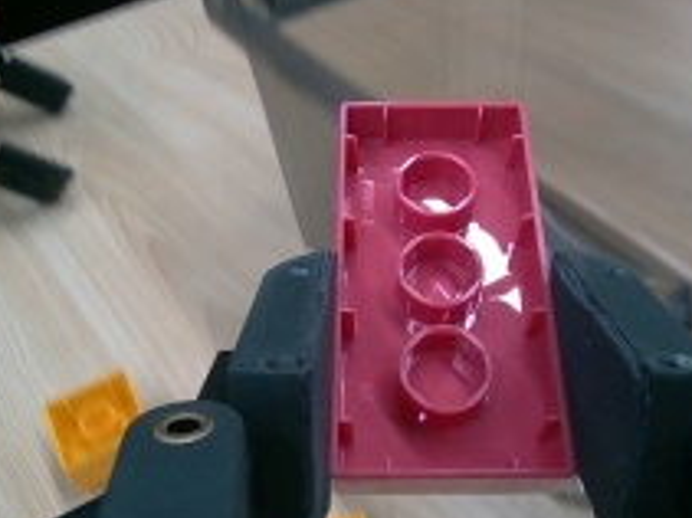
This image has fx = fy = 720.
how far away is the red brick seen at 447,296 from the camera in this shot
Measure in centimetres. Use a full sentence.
The z-distance from the camera to the red brick seen at 447,296 is 10.2 centimetres.
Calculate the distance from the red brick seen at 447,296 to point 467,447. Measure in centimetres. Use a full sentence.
The distance separating the red brick seen at 447,296 and point 467,447 is roughly 2.2 centimetres.
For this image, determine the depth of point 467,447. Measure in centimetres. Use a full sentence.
The camera sees point 467,447 at a depth of 8.9 centimetres.
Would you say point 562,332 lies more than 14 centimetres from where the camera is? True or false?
False.
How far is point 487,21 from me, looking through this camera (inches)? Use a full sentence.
In camera coordinates, point 487,21 has a depth of 13.6 inches.
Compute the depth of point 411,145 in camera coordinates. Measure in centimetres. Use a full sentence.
The depth of point 411,145 is 12.2 centimetres.
